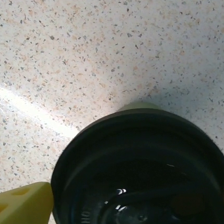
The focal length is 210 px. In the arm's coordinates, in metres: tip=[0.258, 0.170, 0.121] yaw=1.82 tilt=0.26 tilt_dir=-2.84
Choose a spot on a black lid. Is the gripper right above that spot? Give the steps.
Black lid: pixel (141, 182)
Where the gripper would land: (137, 191)
Gap right in the image: about 0.001 m
Gap up in the image: about 0.010 m
Image right, in the arm's axes = (cos(yaw), sin(yaw)) = (cos(1.82), sin(1.82)) = (-0.247, 0.969)
Image up, in the arm's axes = (-sin(yaw), cos(yaw)) = (-0.969, -0.247)
Move = gap right * image right + gap up * image up = 0.001 * (-0.247, 0.969) + 0.010 * (-0.969, -0.247) = (-0.010, -0.002) m
Target = tip + move = (0.258, 0.170) + (-0.010, -0.002) = (0.248, 0.168) m
Distance to move = sqrt((-0.010)^2 + (-0.002)^2) = 0.010 m
Lined up (within 0.02 m)? 0.010 < 0.02, so yes
